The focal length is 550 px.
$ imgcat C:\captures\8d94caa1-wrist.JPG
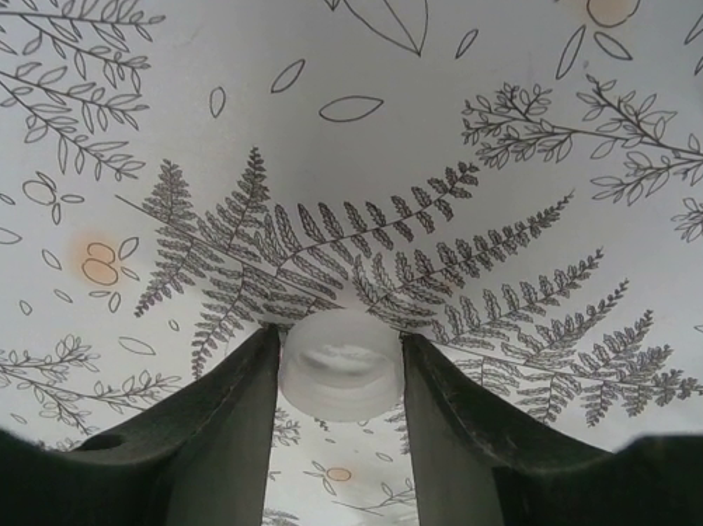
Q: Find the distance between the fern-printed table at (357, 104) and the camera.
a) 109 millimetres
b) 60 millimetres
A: a
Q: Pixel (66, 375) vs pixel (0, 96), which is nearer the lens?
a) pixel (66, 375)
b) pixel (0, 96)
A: b
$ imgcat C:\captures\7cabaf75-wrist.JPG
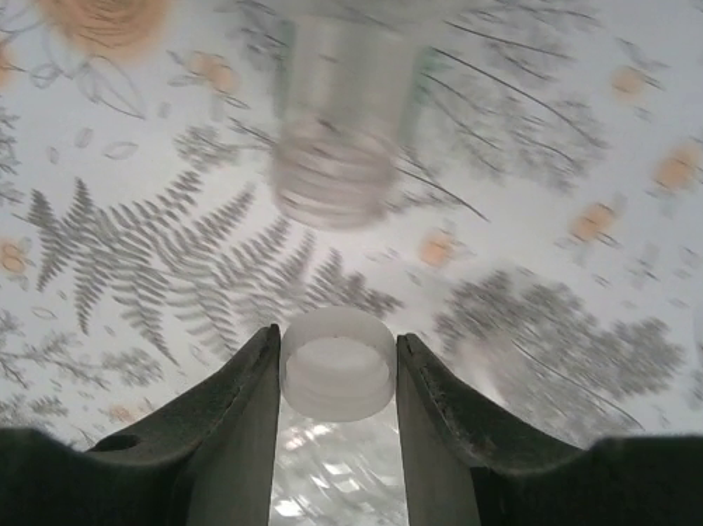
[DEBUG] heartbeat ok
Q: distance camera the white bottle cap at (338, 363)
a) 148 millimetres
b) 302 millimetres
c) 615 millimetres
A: a
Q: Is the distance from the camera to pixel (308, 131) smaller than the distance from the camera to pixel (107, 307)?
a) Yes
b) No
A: a
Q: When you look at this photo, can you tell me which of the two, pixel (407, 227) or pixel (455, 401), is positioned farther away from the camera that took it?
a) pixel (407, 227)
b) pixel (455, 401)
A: a
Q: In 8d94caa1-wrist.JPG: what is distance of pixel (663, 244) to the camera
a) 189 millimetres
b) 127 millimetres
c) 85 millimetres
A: b
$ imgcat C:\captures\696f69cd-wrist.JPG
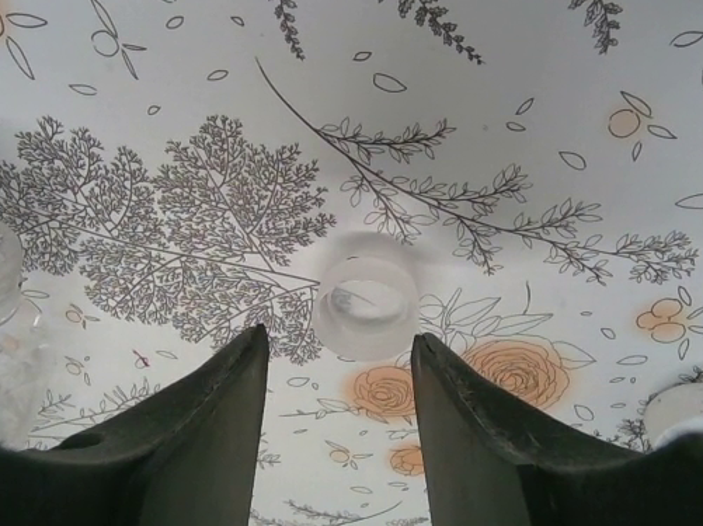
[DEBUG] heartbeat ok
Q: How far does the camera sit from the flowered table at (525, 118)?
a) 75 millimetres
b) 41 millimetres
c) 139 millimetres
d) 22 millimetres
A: c
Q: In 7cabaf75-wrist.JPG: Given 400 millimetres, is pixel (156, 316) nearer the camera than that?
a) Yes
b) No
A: a
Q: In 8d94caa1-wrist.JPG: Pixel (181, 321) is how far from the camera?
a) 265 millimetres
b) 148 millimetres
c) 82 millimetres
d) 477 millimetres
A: b
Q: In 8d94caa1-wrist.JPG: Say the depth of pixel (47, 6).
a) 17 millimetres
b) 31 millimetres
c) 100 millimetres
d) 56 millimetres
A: c
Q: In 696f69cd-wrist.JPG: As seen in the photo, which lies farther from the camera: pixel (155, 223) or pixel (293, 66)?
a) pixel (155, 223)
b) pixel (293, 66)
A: a
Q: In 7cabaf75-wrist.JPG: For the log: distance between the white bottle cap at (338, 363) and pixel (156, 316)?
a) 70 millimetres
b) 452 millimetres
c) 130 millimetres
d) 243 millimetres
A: c
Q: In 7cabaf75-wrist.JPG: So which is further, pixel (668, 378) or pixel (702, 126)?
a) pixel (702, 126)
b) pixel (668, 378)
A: b
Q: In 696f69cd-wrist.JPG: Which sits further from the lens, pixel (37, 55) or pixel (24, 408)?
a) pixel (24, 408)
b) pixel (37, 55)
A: a
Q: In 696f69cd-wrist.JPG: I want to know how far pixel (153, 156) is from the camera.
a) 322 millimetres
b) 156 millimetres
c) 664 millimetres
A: b
